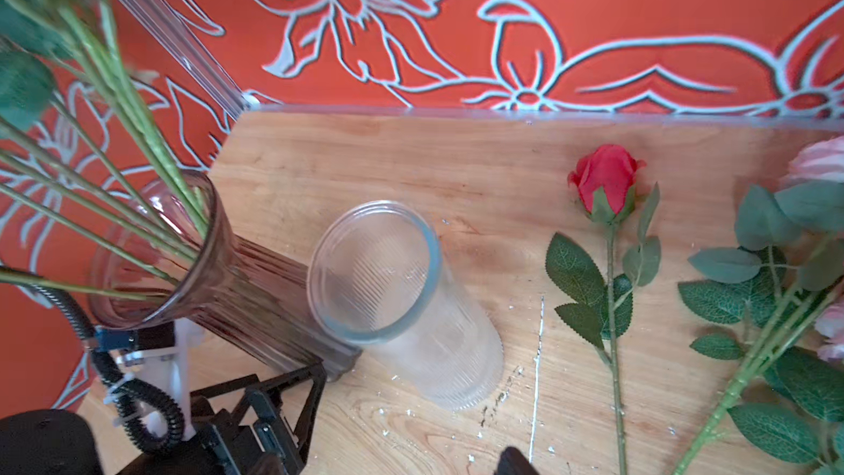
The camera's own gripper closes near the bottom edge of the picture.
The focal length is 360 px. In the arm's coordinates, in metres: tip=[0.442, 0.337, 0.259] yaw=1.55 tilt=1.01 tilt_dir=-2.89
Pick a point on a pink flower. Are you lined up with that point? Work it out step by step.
Pink flower: pixel (817, 162)
Where the gripper would land, going straight down: (503, 464)
Error right in the image ≈ 0.247 m
Error up in the image ≈ 0.175 m
Image right, in the arm's axes = (cos(yaw), sin(yaw)) = (cos(1.55), sin(1.55)) = (0.021, 1.000)
Image up, in the arm's axes = (-sin(yaw), cos(yaw)) = (-1.000, 0.021)
Move = error right · image right + error up · image up = 0.247 · (0.021, 1.000) + 0.175 · (-1.000, 0.021) = (-0.170, 0.251) m
New position = tip + move = (0.442, 0.337) + (-0.170, 0.251) = (0.272, 0.588) m
Distance to move = √((-0.170)² + 0.251²) = 0.303 m
Lined up (within 0.02 m)? 0.303 ≥ 0.02, so no
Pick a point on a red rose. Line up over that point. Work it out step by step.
Red rose: pixel (606, 169)
Where the gripper would land, going straight down: (503, 464)
Error right in the image ≈ 0.120 m
Error up in the image ≈ 0.205 m
Image right, in the arm's axes = (cos(yaw), sin(yaw)) = (cos(1.55), sin(1.55)) = (0.021, 1.000)
Image up, in the arm's axes = (-sin(yaw), cos(yaw)) = (-1.000, 0.021)
Move = error right · image right + error up · image up = 0.120 · (0.021, 1.000) + 0.205 · (-1.000, 0.021) = (-0.202, 0.124) m
New position = tip + move = (0.442, 0.337) + (-0.202, 0.124) = (0.240, 0.461) m
Distance to move = √((-0.202)² + 0.124²) = 0.237 m
Already lined up (within 0.02 m)? 0.237 ≥ 0.02, so no
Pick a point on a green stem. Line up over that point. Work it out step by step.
Green stem: pixel (610, 234)
Where the gripper would land, going straight down: (503, 464)
Error right in the image ≈ 0.118 m
Error up in the image ≈ 0.168 m
Image right, in the arm's axes = (cos(yaw), sin(yaw)) = (cos(1.55), sin(1.55)) = (0.021, 1.000)
Image up, in the arm's axes = (-sin(yaw), cos(yaw)) = (-1.000, 0.021)
Move = error right · image right + error up · image up = 0.118 · (0.021, 1.000) + 0.168 · (-1.000, 0.021) = (-0.166, 0.122) m
New position = tip + move = (0.442, 0.337) + (-0.166, 0.122) = (0.276, 0.459) m
Distance to move = √((-0.166)² + 0.122²) = 0.206 m
Already lined up (within 0.02 m)? 0.206 ≥ 0.02, so no
